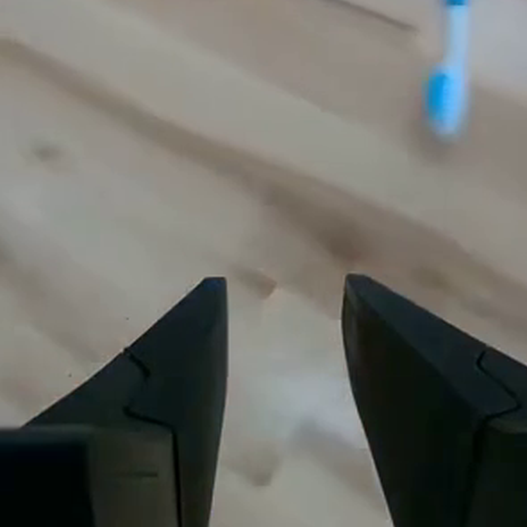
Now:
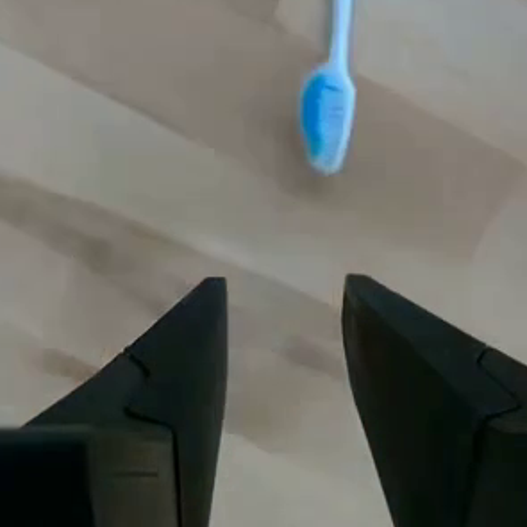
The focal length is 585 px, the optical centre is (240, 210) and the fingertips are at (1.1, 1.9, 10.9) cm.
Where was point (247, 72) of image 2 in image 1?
[391, 79]
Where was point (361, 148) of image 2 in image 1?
[474, 124]
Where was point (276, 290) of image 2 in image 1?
[412, 228]
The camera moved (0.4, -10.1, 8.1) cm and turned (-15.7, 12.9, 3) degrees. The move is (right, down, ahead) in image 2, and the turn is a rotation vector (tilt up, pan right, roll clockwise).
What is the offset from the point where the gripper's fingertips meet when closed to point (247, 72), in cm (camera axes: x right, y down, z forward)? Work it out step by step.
In image 1: (391, 79)
Lens distortion: small
Corrected for the turn = (391, 79) rotated by (15.7, -12.9, -3) degrees = (252, -103)
Parallax in y = -103 − 72 = -175 px
Pixels from centre = -103 − 210 = -313 px
Depth = (focal length × move down − pixels from centre × move ahead) / parallax = (585 × (-10.1) − (-313) × 8.1) / (-175) = (-5908.5 − (-2535.3)) / (-175) = -3373.2 / (-175) = 19.3 cm
Right of the camera = (x − centre x) × depth / focal length = (247 − 240) × 19.3 / 585 = 0.2 cm
Down from the camera = (y − centre y) × depth / focal length = (72 − 210) × 19.3 / 585 = -4.6 cm
From the fingertips = (right, down, depth) − fingertips = (0.2, -4.6, 19.3) − (1.1, 1.9, 10.9) = (-0.9, -6.5, 8.4) cm
Between the fingers? no
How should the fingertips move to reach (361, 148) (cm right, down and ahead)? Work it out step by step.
In image 1: (474, 124)
Lens distortion: small
Corrected for the turn = (474, 124) rotated by (15.7, -12.9, -3) degrees = (335, -50)
Parallax in y = -50 − 148 = -198 px
Pixels from centre = -50 − 210 = -260 px
Depth = (focal length × move down − pixels from centre × move ahead) / parallax = (585 × (-10.1) − (-260) × 8.1) / (-198) = (-5908.5 − (-2106)) / (-198) = -3802.5 / (-198) = 19.2 cm
Right of the camera = (x − centre x) × depth / focal length = (361 − 240) × 19.2 / 585 = 4.0 cm
Down from the camera = (y − centre y) × depth / focal length = (148 − 210) × 19.2 / 585 = -2.0 cm
From the fingertips = (right, down, depth) − fingertips = (4.0, -2.0, 19.2) − (1.1, 1.9, 10.9) = (2.9, -3.9, 8.3) cm
Between the fingers? no
